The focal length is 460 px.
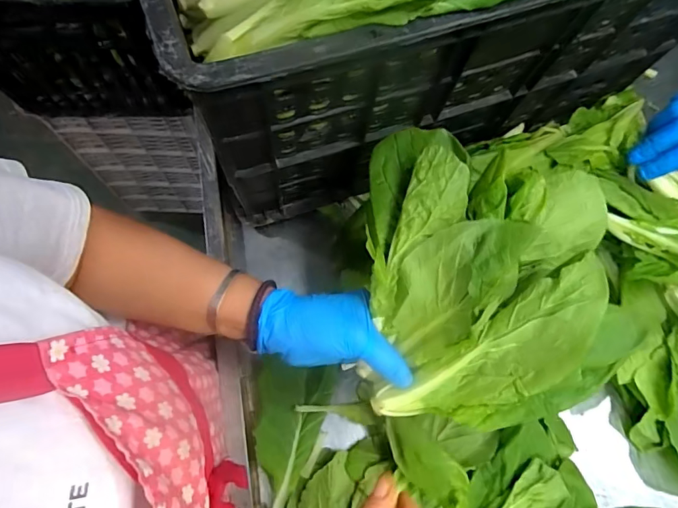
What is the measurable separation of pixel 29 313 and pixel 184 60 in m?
0.155

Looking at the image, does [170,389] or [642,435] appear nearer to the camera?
[170,389]

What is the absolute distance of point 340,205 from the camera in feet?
1.735

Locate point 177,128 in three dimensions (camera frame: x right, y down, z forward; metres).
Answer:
(-0.339, -0.264, 0.959)

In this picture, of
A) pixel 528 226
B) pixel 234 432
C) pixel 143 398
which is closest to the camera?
pixel 143 398

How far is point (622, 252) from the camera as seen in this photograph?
46.8cm

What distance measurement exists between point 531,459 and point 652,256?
222 mm

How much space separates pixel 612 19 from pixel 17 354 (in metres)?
0.462

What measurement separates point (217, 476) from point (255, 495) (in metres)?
0.129

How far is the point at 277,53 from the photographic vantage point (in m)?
0.257

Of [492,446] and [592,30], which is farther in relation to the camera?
[492,446]

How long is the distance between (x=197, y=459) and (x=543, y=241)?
0.926ft

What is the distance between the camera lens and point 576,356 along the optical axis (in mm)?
302

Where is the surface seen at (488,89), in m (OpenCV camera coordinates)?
(0.133, -0.147, 0.408)

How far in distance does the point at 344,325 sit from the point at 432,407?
0.293 feet

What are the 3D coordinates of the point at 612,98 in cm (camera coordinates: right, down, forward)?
(31.1, -17.8, 51.9)

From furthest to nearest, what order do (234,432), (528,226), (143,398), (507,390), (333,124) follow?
(234,432) → (333,124) → (507,390) → (528,226) → (143,398)

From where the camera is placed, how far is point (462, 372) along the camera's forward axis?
0.334 m

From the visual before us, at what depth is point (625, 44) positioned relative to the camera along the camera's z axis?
419 millimetres

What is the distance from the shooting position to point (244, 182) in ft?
1.321

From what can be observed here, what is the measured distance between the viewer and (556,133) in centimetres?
50.6

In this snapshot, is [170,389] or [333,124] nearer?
[170,389]

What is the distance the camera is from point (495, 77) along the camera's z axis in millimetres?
391
